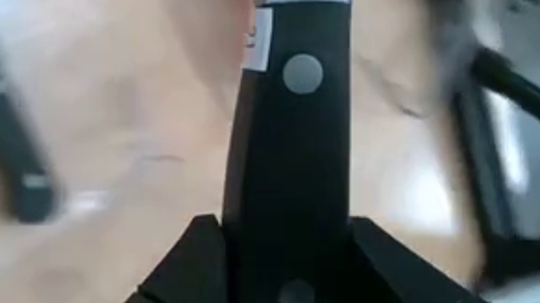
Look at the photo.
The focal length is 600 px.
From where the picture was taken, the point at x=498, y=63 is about 57.2 cm away.
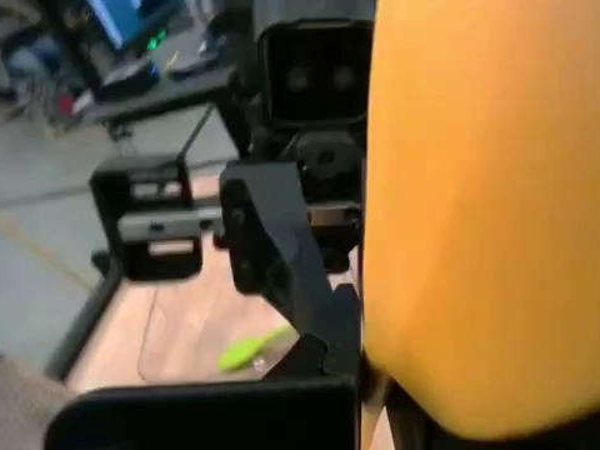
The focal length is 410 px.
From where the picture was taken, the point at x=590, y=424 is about 3.4 cm away.
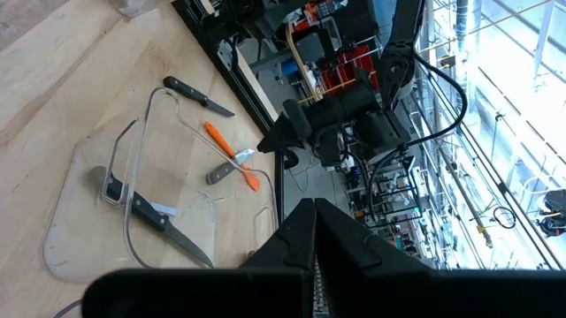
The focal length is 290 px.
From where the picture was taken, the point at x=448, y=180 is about 479.4 cm away.
